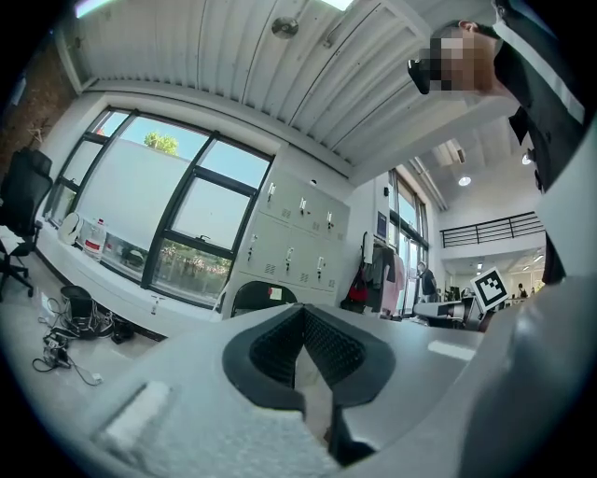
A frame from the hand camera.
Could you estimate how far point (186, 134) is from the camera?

141.9 centimetres

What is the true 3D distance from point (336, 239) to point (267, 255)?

66.6 centimetres

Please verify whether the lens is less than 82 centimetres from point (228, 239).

nope

